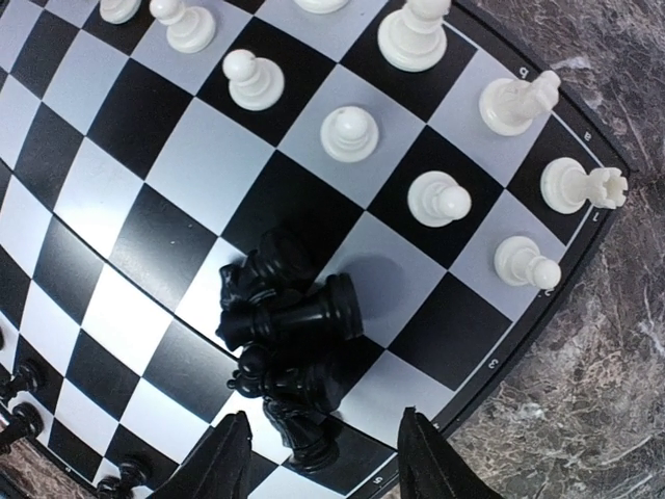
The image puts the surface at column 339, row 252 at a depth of 10.5 cm.
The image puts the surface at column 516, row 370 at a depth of 12.7 cm.
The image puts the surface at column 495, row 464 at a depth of 13.7 cm.
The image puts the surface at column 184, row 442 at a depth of 12.2 cm.
